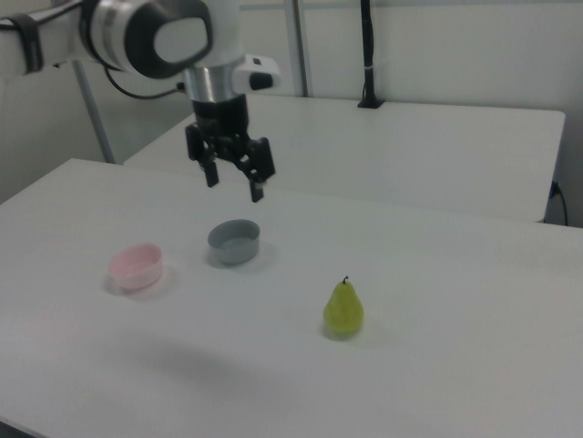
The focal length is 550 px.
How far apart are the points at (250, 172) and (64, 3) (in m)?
0.316
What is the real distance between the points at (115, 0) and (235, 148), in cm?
24.9
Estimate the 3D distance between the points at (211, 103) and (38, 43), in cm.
22.2
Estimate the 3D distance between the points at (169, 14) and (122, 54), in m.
0.069
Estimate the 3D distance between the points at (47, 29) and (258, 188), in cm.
33.8
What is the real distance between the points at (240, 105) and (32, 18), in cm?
26.9
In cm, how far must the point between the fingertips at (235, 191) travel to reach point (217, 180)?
4.4
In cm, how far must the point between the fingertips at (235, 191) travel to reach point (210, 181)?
4.5
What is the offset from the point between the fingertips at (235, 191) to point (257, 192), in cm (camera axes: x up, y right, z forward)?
-0.5, 3.7, -4.1
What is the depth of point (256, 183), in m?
0.808
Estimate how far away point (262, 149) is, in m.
0.771
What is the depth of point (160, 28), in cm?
60.5
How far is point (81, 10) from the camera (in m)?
0.651
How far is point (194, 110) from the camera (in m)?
0.761
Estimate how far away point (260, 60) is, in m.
0.746
